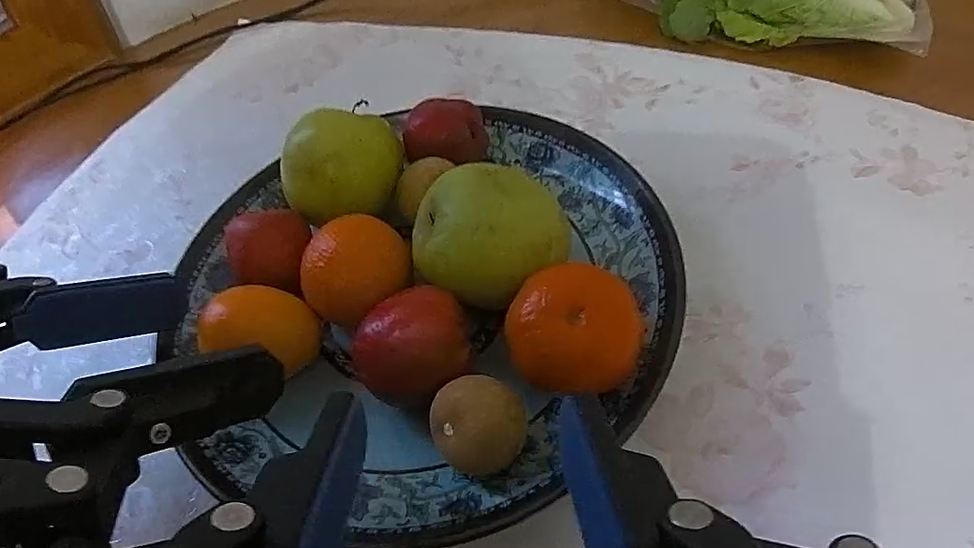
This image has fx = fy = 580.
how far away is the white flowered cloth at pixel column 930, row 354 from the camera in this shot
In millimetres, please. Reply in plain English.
The camera sees the white flowered cloth at pixel column 930, row 354 at a depth of 143mm.
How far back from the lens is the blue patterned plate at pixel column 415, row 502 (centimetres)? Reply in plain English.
Along the camera's viewing axis, the blue patterned plate at pixel column 415, row 502 is 14.0cm out.
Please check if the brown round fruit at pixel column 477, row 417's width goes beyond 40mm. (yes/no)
no
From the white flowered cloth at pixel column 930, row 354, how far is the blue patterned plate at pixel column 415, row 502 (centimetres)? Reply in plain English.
As the crow flies, the white flowered cloth at pixel column 930, row 354 to the blue patterned plate at pixel column 415, row 502 is 16.9cm.
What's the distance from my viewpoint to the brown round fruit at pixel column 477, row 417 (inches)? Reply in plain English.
From where the picture was taken, the brown round fruit at pixel column 477, row 417 is about 5.3in away.
